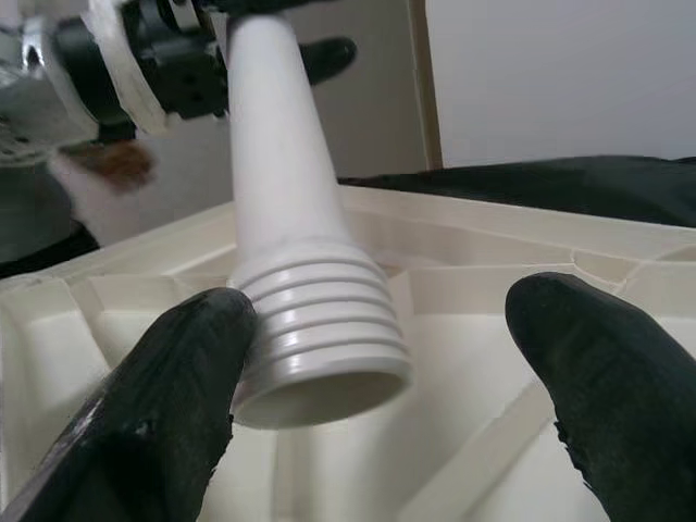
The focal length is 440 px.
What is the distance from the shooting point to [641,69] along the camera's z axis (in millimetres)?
373

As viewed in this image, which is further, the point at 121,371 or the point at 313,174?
the point at 313,174

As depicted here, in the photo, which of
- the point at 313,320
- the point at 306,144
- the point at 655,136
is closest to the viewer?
the point at 313,320

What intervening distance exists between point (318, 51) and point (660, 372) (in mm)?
218

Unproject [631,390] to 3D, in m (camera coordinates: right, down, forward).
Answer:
(0.041, 0.020, 0.065)

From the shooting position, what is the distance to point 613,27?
0.38 meters

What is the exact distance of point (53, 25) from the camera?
0.673 ft

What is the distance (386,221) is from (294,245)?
0.802 feet

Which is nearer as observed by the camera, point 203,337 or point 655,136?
point 203,337

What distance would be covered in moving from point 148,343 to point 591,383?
7.1cm

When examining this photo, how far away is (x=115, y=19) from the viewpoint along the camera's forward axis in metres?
0.19

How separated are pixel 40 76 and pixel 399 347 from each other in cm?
20.9

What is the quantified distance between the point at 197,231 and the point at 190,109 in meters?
0.24

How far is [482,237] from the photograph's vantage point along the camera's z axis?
0.908ft

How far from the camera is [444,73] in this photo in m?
0.48

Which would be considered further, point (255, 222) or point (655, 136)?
point (655, 136)

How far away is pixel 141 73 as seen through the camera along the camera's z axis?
203 mm

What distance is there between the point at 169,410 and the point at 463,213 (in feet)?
0.91

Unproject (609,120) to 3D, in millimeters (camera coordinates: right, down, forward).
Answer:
(235, -122, 399)

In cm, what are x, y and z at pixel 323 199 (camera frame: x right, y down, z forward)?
(-0.7, -1.5, 11.8)

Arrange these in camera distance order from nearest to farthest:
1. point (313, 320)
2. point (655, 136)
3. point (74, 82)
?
1. point (313, 320)
2. point (74, 82)
3. point (655, 136)

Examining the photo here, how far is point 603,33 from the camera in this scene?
0.38 meters

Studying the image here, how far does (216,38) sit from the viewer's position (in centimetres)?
21.4
